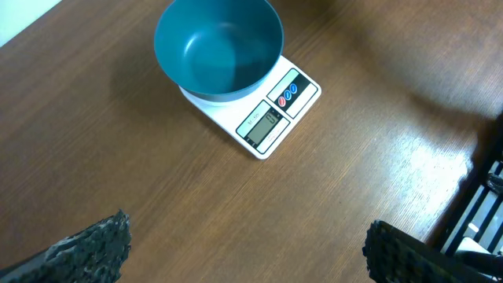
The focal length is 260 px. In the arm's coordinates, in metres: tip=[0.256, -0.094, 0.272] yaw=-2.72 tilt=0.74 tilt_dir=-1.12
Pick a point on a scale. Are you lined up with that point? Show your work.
Scale: pixel (259, 117)
Going straight down, the gripper lands at: (256, 221)
Error right in the picture ≈ 0.005 m
Error up in the picture ≈ 0.152 m
Picture right, in the arm's axes = (cos(yaw), sin(yaw)) = (cos(-2.72), sin(-2.72)) = (-0.912, -0.409)
Picture up, in the arm's axes = (-sin(yaw), cos(yaw)) = (0.409, -0.912)
Move = error right × picture right + error up × picture up = 0.005 × (-0.912, -0.409) + 0.152 × (0.409, -0.912) = (0.058, -0.141) m
New position = tip + move = (0.256, -0.094) + (0.058, -0.141) = (0.314, -0.235) m
Distance to move = √(0.058² + (-0.141)²) = 0.152 m
Lined up (within 0.02 m)? 0.152 ≥ 0.02, so no
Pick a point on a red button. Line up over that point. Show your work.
Red button: pixel (281, 101)
Going straight down, the gripper lands at: (256, 221)
Error right in the picture ≈ 0.039 m
Error up in the picture ≈ 0.179 m
Picture right, in the arm's axes = (cos(yaw), sin(yaw)) = (cos(-2.72), sin(-2.72)) = (-0.912, -0.409)
Picture up, in the arm's axes = (-sin(yaw), cos(yaw)) = (0.409, -0.912)
Move = error right × picture right + error up × picture up = 0.039 × (-0.912, -0.409) + 0.179 × (0.409, -0.912) = (0.038, -0.179) m
New position = tip + move = (0.256, -0.094) + (0.038, -0.179) = (0.294, -0.273) m
Distance to move = √(0.038² + (-0.179)²) = 0.183 m
Lined up before moving (within 0.02 m)? 0.183 ≥ 0.02, so no
